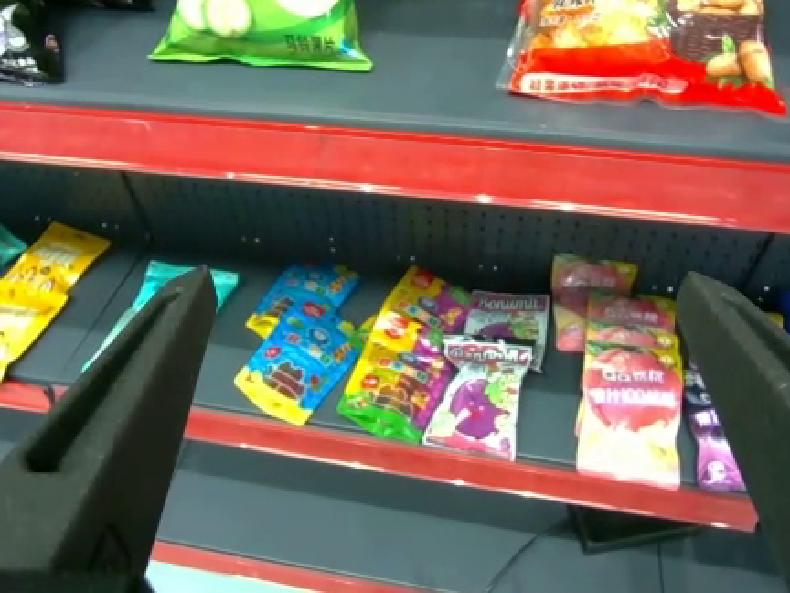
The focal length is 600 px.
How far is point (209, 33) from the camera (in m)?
0.441
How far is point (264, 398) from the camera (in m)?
0.723
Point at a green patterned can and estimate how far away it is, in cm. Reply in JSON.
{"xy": [249, 21], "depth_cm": 43.0}
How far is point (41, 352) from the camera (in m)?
0.845
